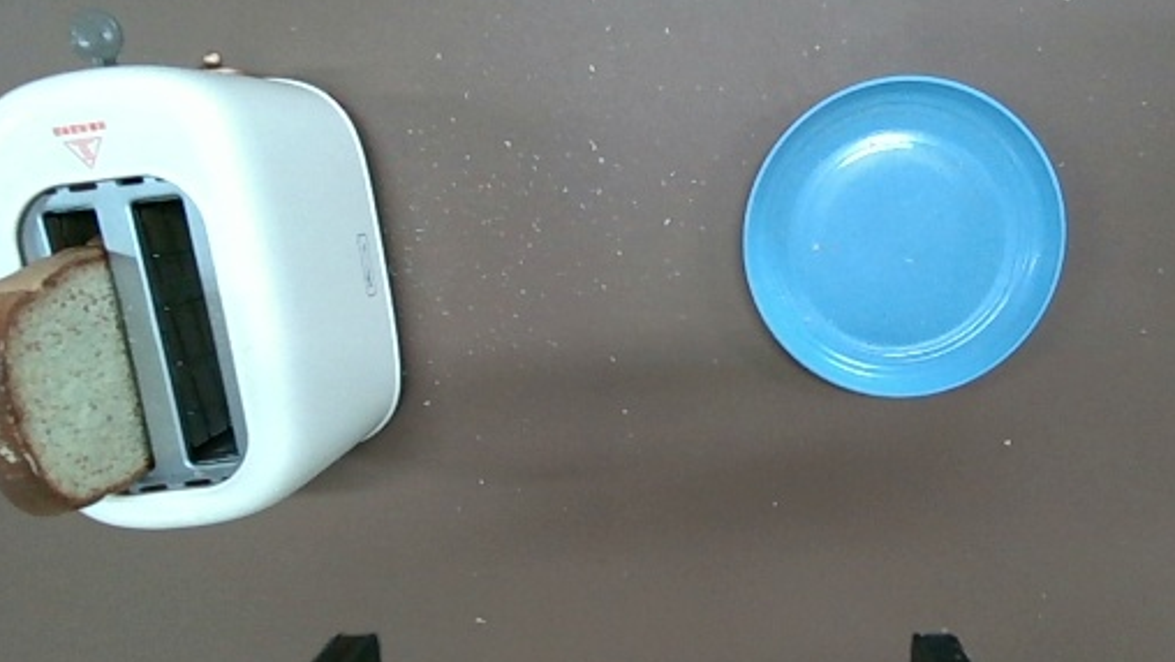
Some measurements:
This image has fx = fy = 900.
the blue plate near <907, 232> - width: 197 mm
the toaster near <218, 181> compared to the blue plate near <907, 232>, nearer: the toaster
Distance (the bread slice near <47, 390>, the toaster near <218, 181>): 112 mm
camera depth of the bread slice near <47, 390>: 369 mm
